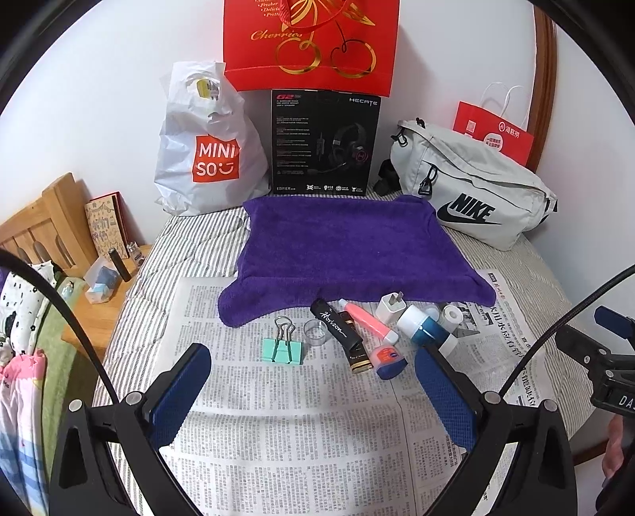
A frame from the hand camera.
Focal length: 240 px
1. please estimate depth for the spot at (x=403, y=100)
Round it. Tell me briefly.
From where the picture was taken, the spot at (x=403, y=100) is about 17 inches away.
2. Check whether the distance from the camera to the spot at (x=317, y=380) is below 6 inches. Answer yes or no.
No
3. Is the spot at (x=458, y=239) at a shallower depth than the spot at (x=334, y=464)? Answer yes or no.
No
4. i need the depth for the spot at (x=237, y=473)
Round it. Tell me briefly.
Seen from the camera, the spot at (x=237, y=473) lies at a depth of 6 inches.
